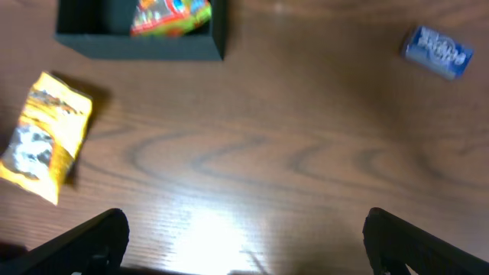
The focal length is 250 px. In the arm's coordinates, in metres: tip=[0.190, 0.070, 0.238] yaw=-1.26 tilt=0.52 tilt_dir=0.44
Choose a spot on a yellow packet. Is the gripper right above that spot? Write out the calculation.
Yellow packet: at (40, 155)
Where the gripper would land: (255, 176)
Gap right in the image ≈ -0.289 m
Gap up in the image ≈ 0.028 m
Image right, in the arm's axes = (cos(yaw), sin(yaw)) = (cos(-1.26), sin(-1.26)) = (0.306, -0.952)
Image up, in the arm's axes = (-sin(yaw), cos(yaw)) = (0.952, 0.306)
Move = gap right × image right + gap up × image up = -0.289 × (0.306, -0.952) + 0.028 × (0.952, 0.306) = (-0.062, 0.284) m
Target = tip + move = (0.190, 0.070) + (-0.062, 0.284) = (0.128, 0.354) m
Distance to move = √((-0.062)² + 0.284²) = 0.291 m
Lined up (within 0.02 m)? 0.291 ≥ 0.02, so no
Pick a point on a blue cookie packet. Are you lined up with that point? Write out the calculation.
Blue cookie packet: at (430, 49)
Where the gripper would land: (255, 176)
Gap right in the image ≈ 0.226 m
Gap up in the image ≈ 0.169 m
Image right, in the arm's axes = (cos(yaw), sin(yaw)) = (cos(-1.26), sin(-1.26)) = (0.306, -0.952)
Image up, in the arm's axes = (-sin(yaw), cos(yaw)) = (0.952, 0.306)
Move = gap right × image right + gap up × image up = 0.226 × (0.306, -0.952) + 0.169 × (0.952, 0.306) = (0.230, -0.163) m
Target = tip + move = (0.190, 0.070) + (0.230, -0.163) = (0.420, -0.093) m
Distance to move = √(0.230² + (-0.163)²) = 0.282 m
Lined up (within 0.02 m)? 0.282 ≥ 0.02, so no
